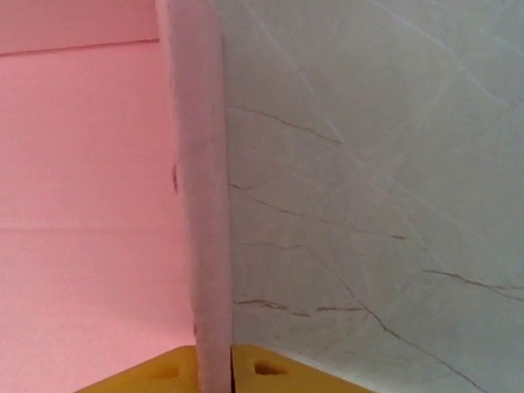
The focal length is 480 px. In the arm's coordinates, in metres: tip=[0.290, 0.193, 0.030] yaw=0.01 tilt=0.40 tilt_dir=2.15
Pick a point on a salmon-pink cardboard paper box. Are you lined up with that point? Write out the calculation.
Salmon-pink cardboard paper box: at (26, 225)
Where the gripper would land: (235, 332)
Gap right in the picture ≈ -0.052 m
Gap up in the picture ≈ 0.024 m
Picture right, in the arm's axes = (cos(yaw), sin(yaw)) = (cos(0.01), sin(0.01)) = (1.000, 0.010)
Picture up, in the arm's axes = (-sin(yaw), cos(yaw)) = (-0.010, 1.000)
Move = gap right × picture right + gap up × picture up = -0.052 × (1.000, 0.010) + 0.024 × (-0.010, 1.000) = (-0.052, 0.023) m
Goal = tip + move = (0.290, 0.193) + (-0.052, 0.023) = (0.238, 0.216) m
Length of the move = √((-0.052)² + 0.023²) = 0.057 m
Lined up (within 0.02 m)? 0.057 ≥ 0.02, so no
